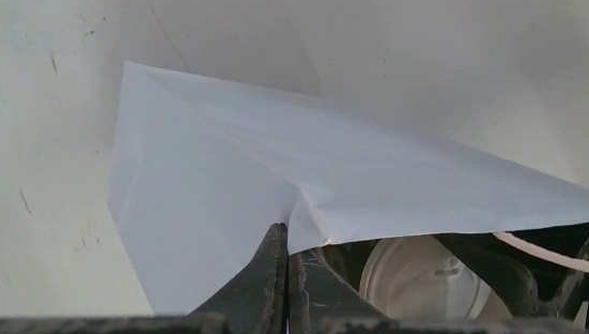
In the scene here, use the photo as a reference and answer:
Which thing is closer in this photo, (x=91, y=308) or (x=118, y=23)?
(x=91, y=308)

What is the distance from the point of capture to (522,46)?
49.5 cm

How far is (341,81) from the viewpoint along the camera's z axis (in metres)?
0.479

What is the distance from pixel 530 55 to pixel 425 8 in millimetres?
124

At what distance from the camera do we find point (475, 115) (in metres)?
0.484

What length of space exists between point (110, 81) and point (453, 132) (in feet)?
1.170

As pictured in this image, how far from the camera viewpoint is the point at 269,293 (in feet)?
0.287

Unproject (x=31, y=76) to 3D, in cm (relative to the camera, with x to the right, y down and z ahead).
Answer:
(-26.4, -9.1, 46.0)

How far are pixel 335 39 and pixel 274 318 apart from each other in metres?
0.439

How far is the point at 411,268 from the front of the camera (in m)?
0.263

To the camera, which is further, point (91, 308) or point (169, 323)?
point (91, 308)

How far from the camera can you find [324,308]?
0.079 meters

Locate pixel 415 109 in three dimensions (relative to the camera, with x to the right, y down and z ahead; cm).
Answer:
(12.6, -6.0, 48.1)

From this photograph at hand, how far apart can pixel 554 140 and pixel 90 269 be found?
49.5cm

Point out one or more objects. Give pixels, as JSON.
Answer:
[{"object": "white paper bag", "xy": [245, 166]}]

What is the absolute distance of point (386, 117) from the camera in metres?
0.477

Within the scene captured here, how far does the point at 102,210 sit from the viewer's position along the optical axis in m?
0.450
